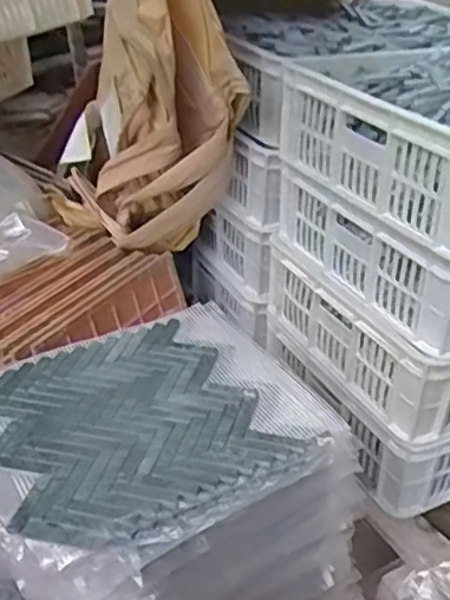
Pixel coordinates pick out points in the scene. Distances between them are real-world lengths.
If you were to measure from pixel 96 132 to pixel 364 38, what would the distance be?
44.8 cm

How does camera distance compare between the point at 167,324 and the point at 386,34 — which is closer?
the point at 167,324

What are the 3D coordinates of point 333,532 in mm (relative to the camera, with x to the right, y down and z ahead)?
(128, 273, 838)

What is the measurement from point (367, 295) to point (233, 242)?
0.34 meters

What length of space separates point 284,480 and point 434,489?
0.43 m

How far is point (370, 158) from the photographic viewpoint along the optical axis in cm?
86.2

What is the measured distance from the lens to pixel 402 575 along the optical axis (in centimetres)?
98.4

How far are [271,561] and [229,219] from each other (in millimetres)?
574

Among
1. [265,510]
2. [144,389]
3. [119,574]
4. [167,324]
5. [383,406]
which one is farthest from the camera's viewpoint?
[383,406]

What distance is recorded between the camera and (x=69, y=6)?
3.472 feet

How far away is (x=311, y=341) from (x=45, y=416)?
19.06 inches

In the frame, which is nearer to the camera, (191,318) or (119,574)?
(119,574)

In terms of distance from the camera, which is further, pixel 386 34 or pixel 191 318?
pixel 386 34

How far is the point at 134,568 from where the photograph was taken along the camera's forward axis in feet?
2.14

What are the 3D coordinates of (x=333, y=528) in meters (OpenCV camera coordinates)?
(0.127, 0.266, 0.832)

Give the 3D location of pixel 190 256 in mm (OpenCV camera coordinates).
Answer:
(-64, -82, 1372)

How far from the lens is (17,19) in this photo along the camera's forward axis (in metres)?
1.00

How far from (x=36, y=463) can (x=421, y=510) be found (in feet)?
2.00

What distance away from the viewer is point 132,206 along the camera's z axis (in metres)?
1.12

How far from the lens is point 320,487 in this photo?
2.492 ft

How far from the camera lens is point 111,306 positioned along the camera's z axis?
3.508 ft

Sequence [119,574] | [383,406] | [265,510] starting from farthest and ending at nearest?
[383,406]
[265,510]
[119,574]

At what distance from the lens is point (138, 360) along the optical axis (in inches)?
32.95
